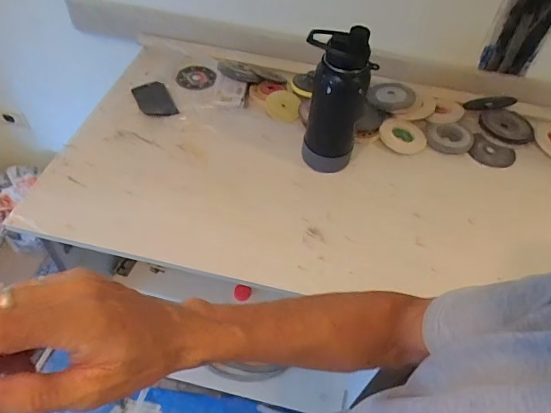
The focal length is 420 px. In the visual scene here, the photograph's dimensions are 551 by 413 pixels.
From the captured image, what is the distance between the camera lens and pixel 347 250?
694 mm

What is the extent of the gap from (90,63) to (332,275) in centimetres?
97.0

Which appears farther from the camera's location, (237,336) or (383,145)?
(383,145)

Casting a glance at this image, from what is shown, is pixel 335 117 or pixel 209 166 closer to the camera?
pixel 335 117

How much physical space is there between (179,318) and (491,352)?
8.04 inches

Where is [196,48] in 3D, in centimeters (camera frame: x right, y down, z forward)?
(-18.7, -37.5, 100.4)

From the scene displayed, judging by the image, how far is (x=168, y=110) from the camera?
0.871 meters

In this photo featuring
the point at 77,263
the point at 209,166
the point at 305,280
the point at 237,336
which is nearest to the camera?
the point at 237,336

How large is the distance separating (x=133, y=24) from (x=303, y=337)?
0.943m

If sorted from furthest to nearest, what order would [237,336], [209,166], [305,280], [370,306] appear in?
[209,166]
[305,280]
[370,306]
[237,336]

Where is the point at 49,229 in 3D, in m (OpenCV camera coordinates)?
(-0.361, 0.036, 0.679)

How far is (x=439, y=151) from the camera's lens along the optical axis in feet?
2.887

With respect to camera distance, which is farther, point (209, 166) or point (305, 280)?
point (209, 166)

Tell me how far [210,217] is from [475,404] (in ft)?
1.777

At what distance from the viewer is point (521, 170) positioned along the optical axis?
0.864 m

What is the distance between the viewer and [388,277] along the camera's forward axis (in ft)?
2.191

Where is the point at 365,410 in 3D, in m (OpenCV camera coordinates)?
(0.090, 0.205, 0.427)

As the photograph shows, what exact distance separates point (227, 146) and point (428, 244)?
0.413 meters

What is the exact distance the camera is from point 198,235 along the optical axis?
0.691 metres

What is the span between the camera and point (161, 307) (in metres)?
0.283

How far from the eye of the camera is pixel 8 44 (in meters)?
1.222

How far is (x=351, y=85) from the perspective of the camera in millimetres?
684

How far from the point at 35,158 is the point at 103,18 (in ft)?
2.554
